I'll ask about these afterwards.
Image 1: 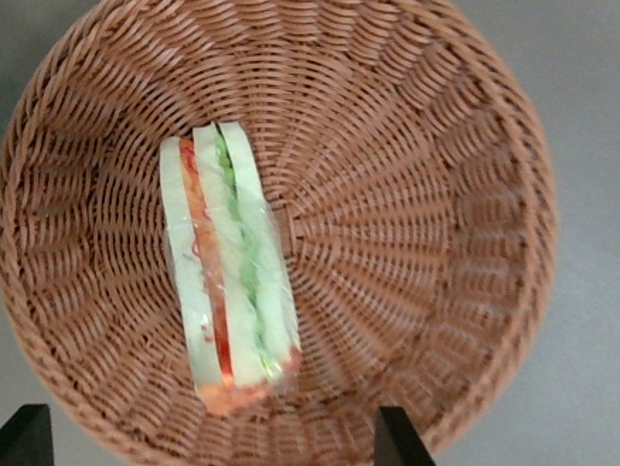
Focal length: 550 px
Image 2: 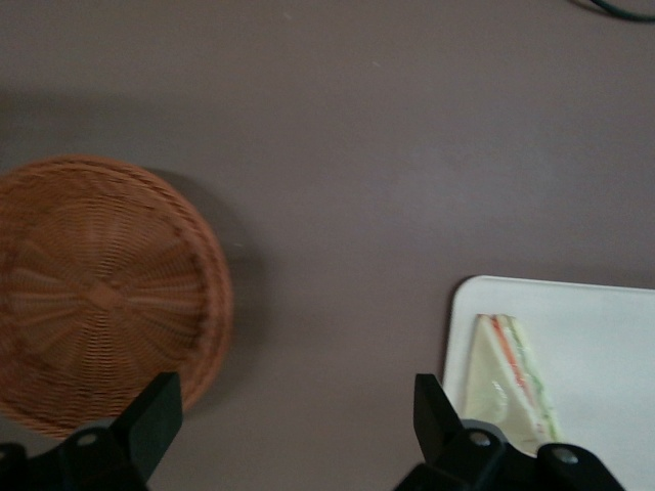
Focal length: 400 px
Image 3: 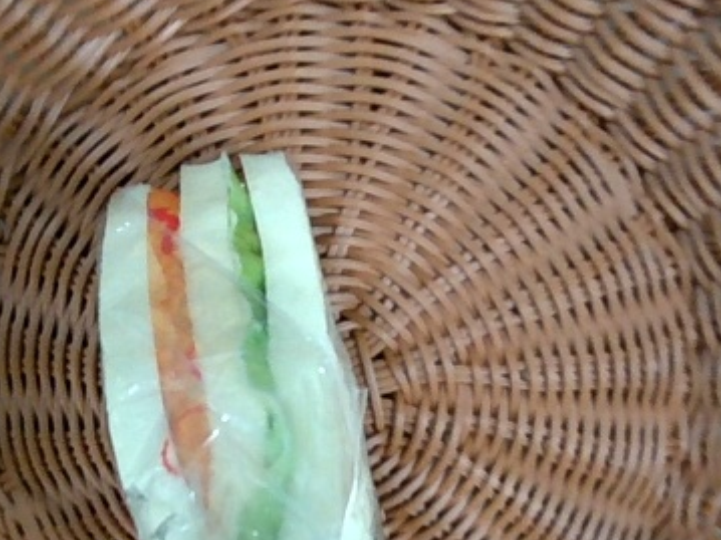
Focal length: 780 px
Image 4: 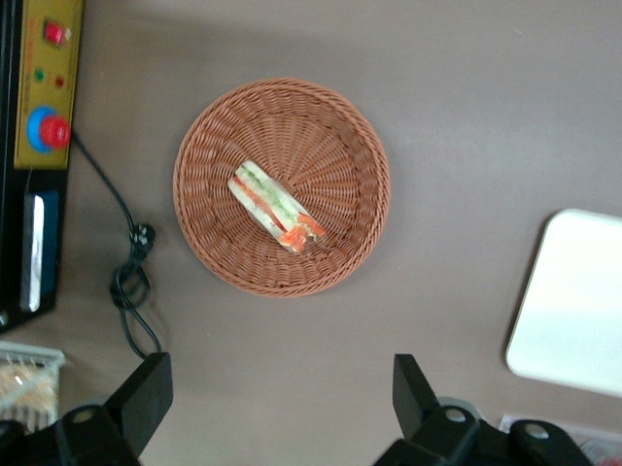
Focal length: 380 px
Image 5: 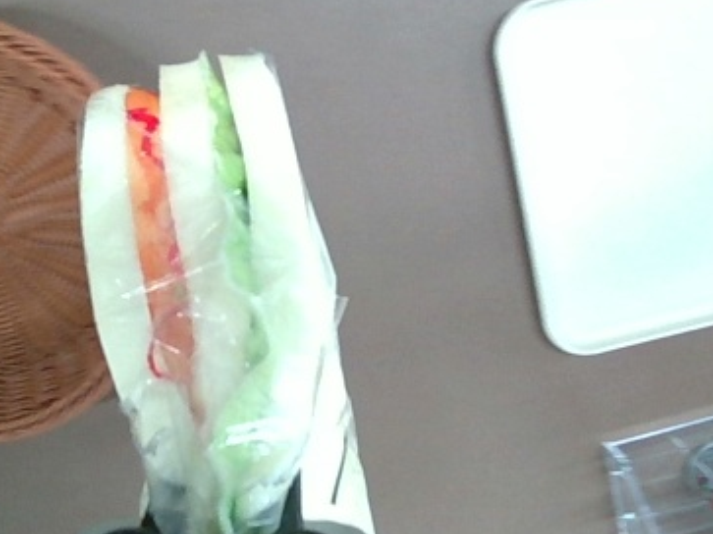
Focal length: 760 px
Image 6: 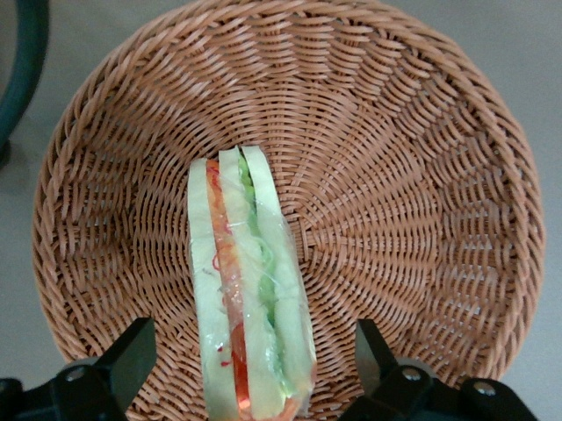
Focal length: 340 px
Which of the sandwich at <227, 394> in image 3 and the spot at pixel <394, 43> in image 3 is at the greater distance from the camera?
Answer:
The spot at pixel <394, 43> in image 3
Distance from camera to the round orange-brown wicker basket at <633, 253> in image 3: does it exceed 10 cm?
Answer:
Yes
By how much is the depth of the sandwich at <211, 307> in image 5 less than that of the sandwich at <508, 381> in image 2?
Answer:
33.0 cm
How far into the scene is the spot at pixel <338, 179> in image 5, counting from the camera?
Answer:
Roughly 54.8 cm
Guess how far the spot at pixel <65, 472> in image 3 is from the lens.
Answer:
Roughly 23.1 cm
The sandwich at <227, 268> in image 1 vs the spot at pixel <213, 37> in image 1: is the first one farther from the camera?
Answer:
No
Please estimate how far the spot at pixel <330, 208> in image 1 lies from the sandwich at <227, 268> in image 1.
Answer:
Roughly 9.8 cm
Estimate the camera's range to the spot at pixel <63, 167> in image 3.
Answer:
Roughly 22.8 cm
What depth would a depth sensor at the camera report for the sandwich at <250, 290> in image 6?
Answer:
Roughly 15.0 cm
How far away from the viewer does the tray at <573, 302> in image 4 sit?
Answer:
Roughly 57.2 cm
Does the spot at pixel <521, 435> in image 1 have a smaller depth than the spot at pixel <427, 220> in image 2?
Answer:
Yes
